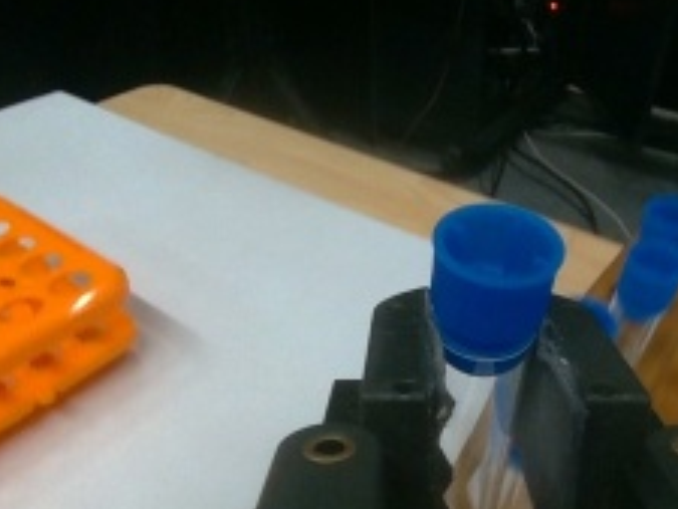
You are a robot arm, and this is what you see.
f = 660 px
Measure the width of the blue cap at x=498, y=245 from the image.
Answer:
13 millimetres.
